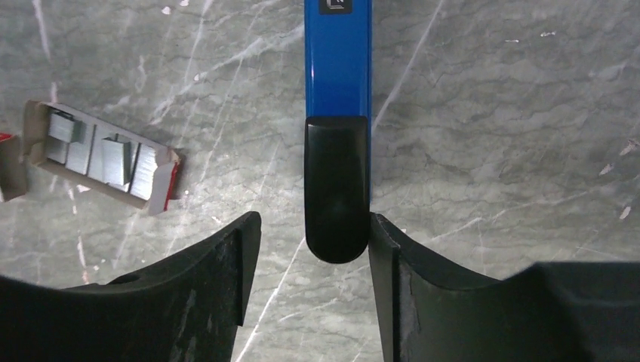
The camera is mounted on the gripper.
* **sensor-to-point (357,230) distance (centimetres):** 13.7
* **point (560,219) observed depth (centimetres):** 19.4
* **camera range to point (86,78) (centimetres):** 18.3
